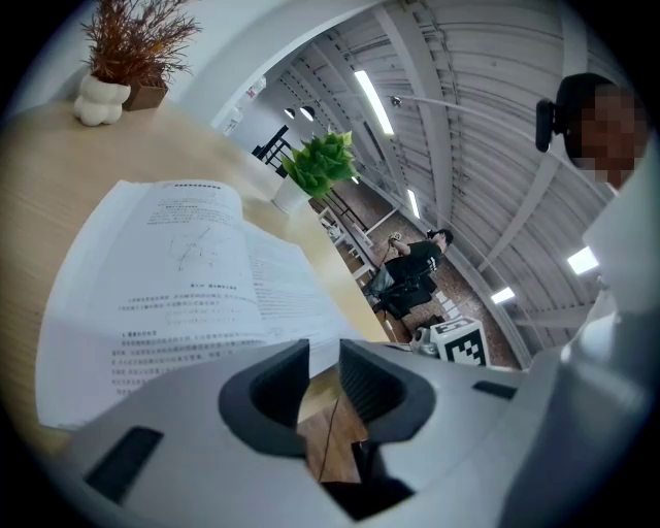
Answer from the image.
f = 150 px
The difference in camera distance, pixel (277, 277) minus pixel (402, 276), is -106 cm.
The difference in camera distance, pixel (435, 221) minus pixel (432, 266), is 256 cm.
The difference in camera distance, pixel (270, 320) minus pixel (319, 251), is -32 cm.
